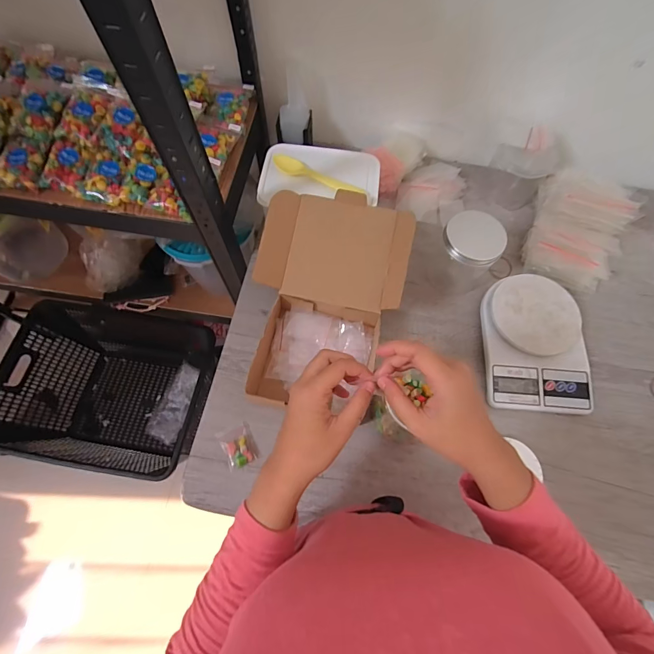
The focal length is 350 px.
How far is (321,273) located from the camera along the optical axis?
1.782ft

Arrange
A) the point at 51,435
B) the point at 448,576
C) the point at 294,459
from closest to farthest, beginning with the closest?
the point at 448,576 < the point at 294,459 < the point at 51,435

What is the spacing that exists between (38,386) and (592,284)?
154.6 cm

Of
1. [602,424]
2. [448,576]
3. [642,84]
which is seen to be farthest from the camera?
[642,84]

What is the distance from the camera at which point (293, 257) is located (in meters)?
0.54

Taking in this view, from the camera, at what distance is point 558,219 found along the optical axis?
585 millimetres

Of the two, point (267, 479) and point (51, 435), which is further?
point (51, 435)

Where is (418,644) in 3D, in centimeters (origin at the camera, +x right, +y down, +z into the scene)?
(5.1, 17.5, 19.5)

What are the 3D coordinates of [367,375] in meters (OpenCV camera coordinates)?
(0.037, 0.045, 0.329)

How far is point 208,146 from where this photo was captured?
0.56 meters

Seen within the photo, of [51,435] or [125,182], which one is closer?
[125,182]

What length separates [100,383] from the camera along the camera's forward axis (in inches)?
53.75

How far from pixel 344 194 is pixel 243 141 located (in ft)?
0.67

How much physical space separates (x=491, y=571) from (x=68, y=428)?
1.49 m

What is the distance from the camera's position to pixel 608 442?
52.5 cm

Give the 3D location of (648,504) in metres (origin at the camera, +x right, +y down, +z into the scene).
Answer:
(0.455, 0.251, 0.501)

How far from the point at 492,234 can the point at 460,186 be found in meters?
0.20

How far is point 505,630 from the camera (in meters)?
0.19

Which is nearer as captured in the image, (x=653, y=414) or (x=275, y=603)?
(x=275, y=603)

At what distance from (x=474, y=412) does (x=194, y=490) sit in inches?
15.61

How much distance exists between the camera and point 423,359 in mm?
285

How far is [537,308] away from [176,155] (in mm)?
556

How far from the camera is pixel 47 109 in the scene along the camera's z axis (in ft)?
1.85
